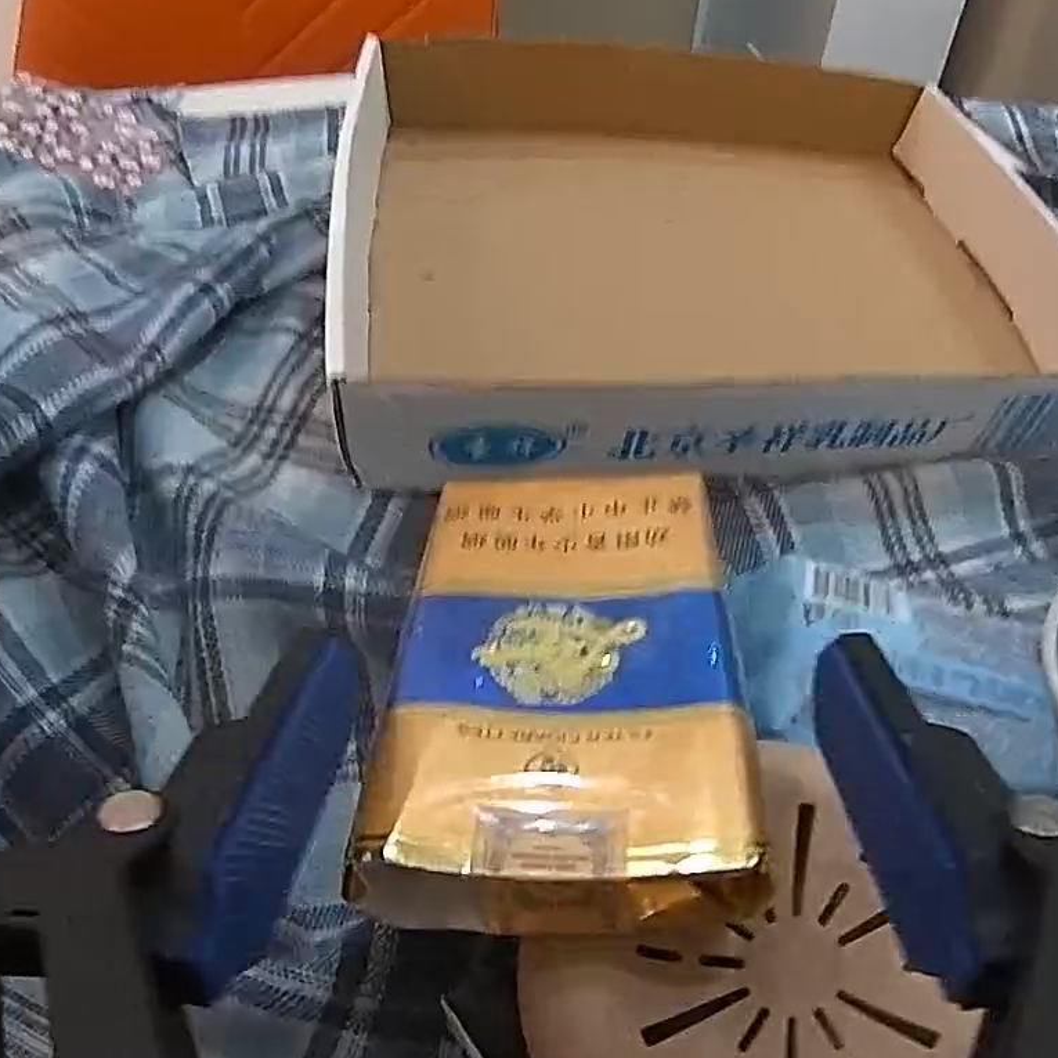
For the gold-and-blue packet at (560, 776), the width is 52 mm.
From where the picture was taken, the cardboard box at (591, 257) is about 279 mm away.
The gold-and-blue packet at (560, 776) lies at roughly 108 mm from the camera.
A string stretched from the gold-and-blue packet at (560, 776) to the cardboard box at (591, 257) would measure 199 mm.
